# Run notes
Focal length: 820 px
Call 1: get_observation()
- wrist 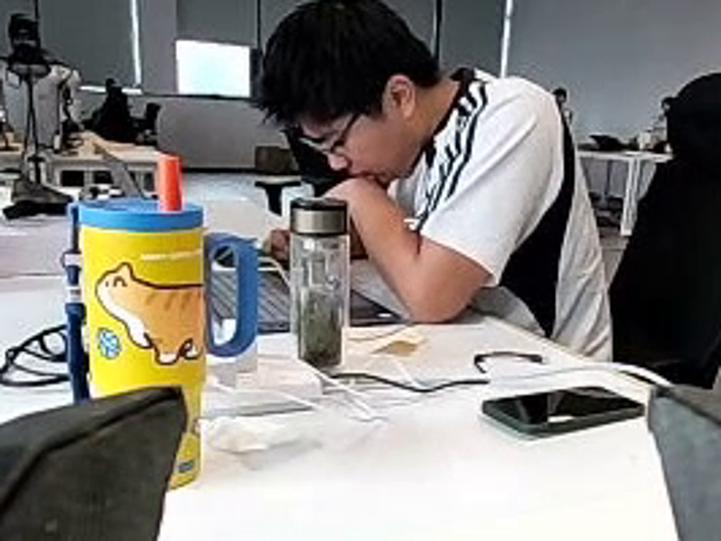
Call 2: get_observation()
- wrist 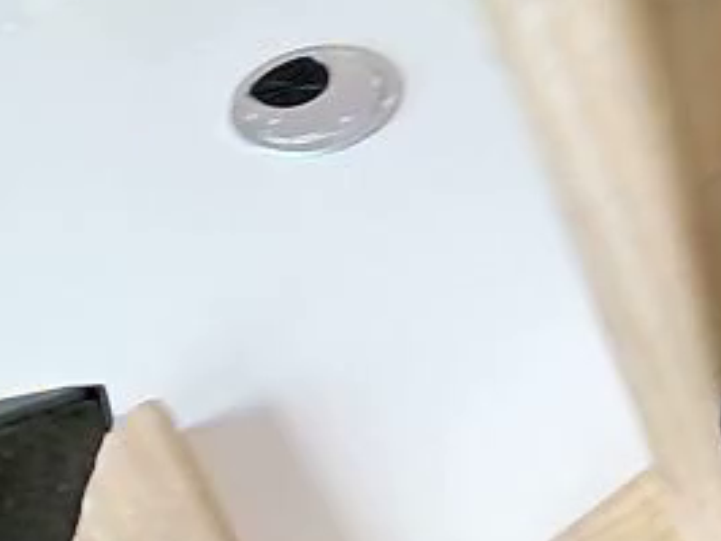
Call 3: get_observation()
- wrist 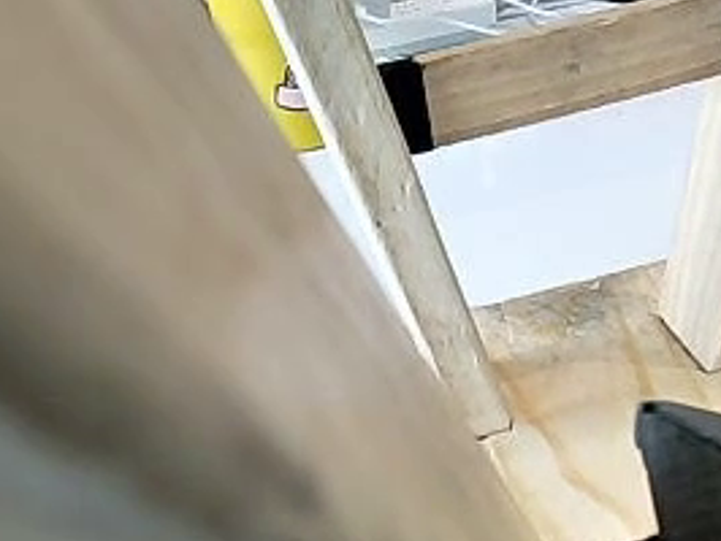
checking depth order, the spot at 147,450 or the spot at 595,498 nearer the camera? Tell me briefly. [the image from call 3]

The spot at 147,450.

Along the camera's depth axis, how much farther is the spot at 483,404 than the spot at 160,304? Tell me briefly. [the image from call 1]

195 mm farther.

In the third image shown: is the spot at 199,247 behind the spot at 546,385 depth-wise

No

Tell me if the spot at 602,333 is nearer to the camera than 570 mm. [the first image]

No

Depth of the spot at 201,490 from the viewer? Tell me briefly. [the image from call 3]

About 45 mm.

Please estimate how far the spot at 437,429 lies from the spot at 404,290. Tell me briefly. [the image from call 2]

About 45 mm.

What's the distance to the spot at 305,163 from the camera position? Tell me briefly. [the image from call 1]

The depth is 1278 mm.

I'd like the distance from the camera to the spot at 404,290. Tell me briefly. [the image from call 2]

220 mm or so.

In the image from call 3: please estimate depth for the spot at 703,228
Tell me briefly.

About 257 mm.

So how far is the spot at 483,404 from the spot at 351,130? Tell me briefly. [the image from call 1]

My estimate is 529 mm.

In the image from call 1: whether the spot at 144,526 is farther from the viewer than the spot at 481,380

No

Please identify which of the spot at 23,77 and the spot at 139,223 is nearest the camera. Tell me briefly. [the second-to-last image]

The nearer one is the spot at 139,223.

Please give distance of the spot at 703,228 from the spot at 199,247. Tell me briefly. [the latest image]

It comes to 233 mm.

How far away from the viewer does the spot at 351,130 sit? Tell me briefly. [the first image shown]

Estimated at 1157 mm.

